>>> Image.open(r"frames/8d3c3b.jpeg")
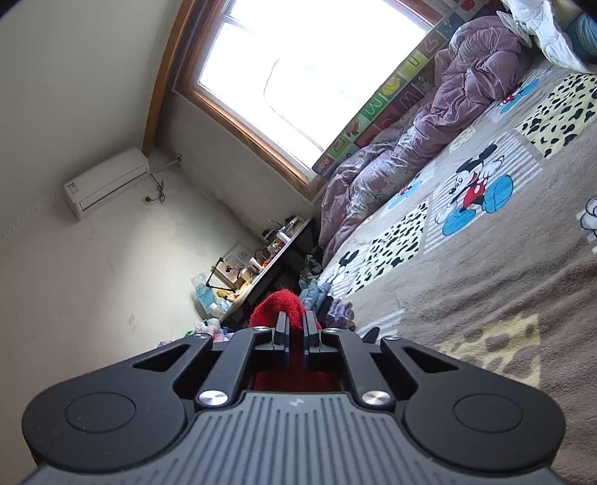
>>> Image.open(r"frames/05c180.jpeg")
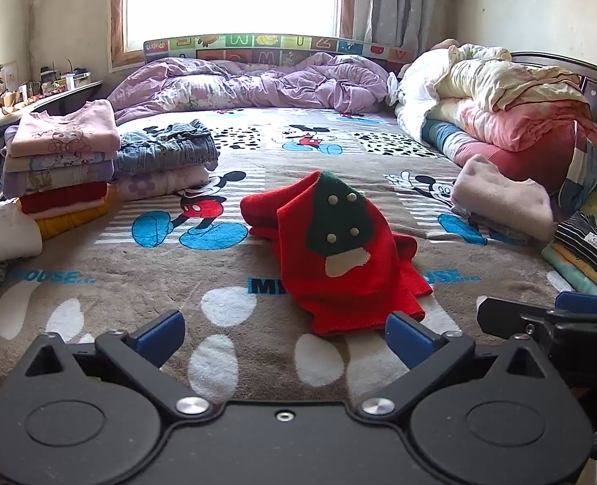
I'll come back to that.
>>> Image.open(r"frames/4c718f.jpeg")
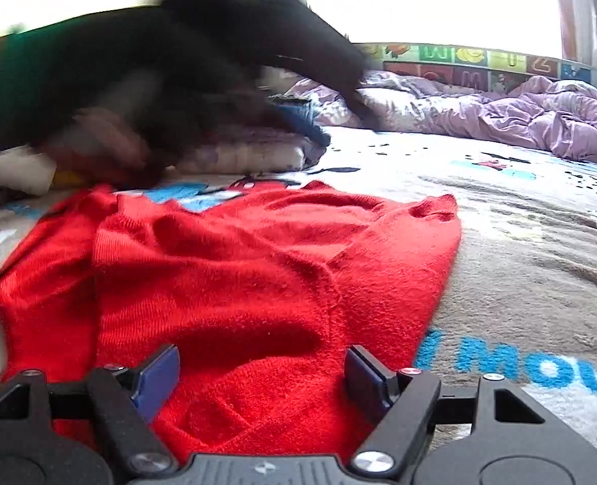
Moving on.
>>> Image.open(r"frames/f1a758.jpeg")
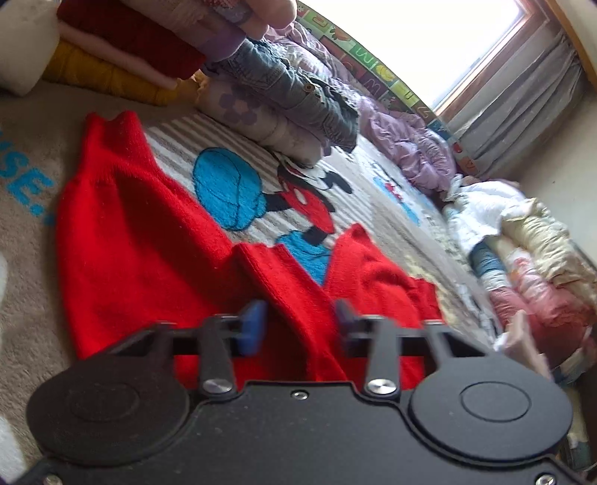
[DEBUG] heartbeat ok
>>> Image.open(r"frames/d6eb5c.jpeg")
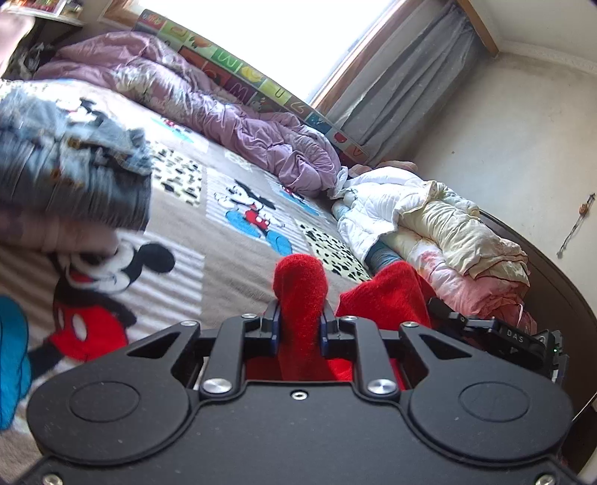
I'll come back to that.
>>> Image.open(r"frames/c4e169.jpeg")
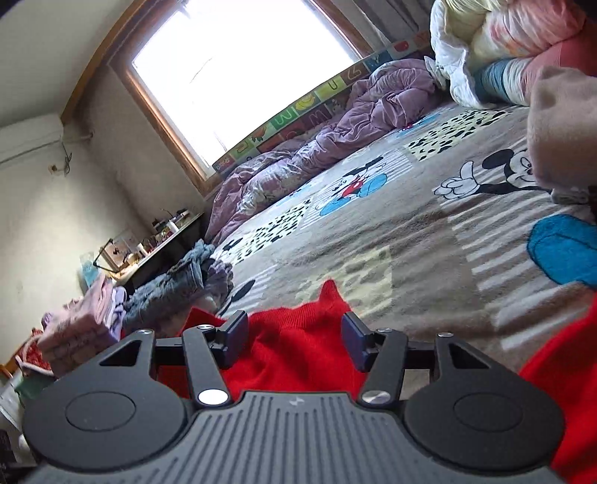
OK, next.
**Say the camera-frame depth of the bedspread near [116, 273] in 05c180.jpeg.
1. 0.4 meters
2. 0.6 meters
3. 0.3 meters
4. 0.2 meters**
1.

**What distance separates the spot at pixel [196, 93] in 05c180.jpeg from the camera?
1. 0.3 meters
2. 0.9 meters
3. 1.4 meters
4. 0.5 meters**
3.

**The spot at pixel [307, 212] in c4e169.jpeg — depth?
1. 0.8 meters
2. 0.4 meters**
1.

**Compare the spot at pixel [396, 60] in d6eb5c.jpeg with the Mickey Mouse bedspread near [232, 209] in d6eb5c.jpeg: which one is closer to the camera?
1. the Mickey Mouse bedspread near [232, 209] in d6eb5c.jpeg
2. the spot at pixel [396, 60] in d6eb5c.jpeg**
1.

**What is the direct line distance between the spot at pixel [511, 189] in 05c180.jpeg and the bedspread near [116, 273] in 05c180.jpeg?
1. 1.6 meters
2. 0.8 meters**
2.

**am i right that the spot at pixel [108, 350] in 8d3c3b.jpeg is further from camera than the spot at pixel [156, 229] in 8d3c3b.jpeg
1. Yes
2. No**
2.

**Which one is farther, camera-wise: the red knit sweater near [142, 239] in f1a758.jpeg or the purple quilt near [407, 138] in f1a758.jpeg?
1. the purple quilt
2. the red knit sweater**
1.

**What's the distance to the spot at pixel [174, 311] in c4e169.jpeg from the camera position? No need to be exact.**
0.5 meters

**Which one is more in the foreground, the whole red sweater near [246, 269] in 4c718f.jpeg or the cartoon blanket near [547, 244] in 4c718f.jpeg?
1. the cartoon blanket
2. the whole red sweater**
2.

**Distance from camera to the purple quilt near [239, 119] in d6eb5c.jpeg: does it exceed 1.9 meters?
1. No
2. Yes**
1.

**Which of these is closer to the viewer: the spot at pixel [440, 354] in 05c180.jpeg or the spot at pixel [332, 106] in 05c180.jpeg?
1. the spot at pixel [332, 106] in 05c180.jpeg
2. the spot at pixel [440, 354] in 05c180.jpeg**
2.

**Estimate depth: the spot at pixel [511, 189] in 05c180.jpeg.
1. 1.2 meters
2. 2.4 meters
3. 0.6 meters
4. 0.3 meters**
3.

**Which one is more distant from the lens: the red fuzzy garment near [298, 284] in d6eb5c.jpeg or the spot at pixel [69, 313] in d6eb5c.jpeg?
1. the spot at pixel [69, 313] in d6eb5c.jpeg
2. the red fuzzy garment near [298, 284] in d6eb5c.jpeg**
1.

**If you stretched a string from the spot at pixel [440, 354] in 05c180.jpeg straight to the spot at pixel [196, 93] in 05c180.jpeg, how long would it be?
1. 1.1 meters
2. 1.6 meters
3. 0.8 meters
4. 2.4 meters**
2.

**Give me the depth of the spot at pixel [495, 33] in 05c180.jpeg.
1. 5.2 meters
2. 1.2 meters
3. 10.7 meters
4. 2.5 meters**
2.

